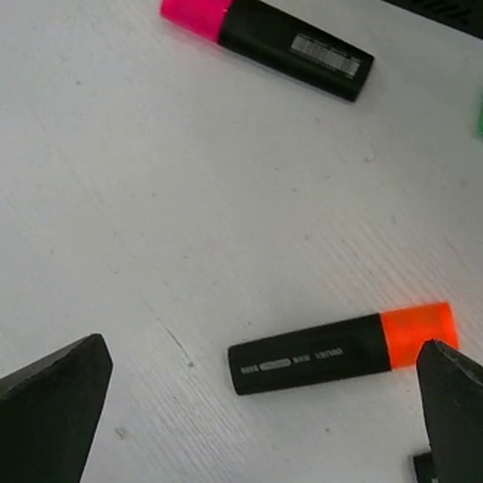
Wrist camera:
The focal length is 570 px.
Excluding the object nearer the right edge of the view, which one remains, the pink highlighter @ (238, 22) or the orange highlighter @ (374, 344)? the pink highlighter
Which of the image's two halves, right or left, should you print if you want the orange highlighter @ (374, 344) in the print? right
